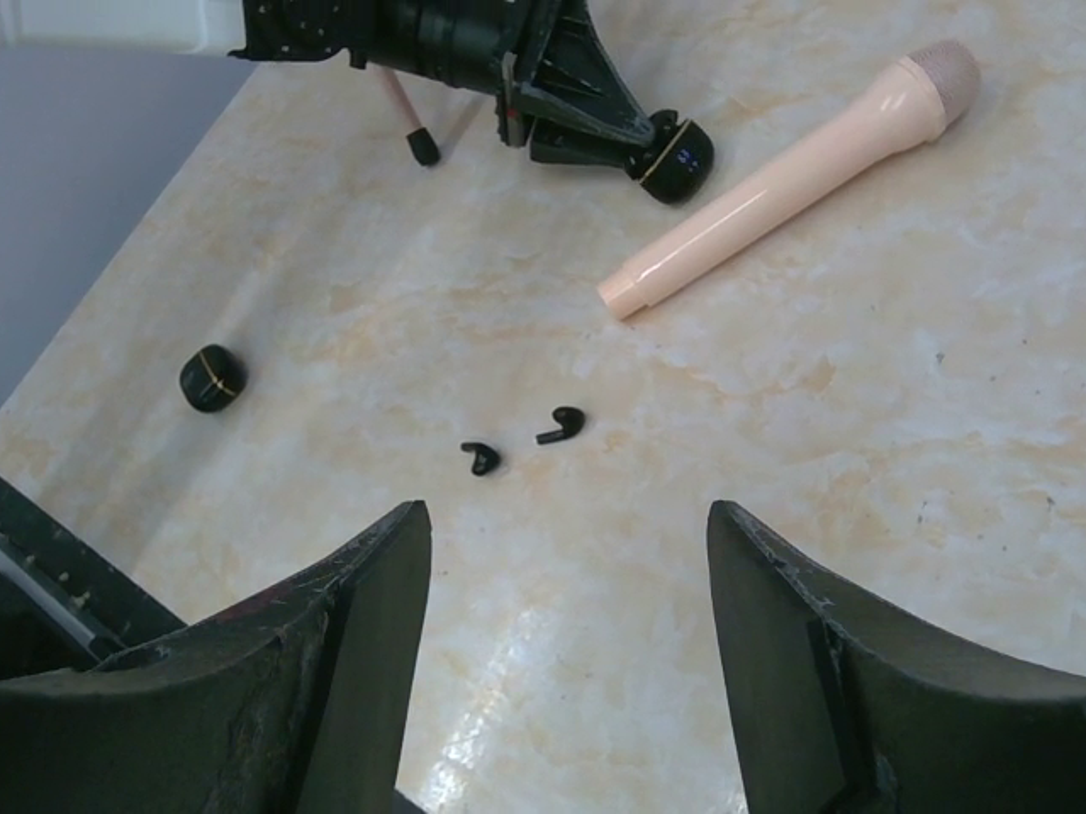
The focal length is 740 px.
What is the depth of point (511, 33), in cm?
43.1
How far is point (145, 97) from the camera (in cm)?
74.0
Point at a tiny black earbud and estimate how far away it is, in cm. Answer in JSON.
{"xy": [565, 414], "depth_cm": 41.0}
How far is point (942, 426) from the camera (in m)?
0.34
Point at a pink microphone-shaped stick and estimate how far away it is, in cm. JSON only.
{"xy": [901, 114], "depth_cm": 38.5}
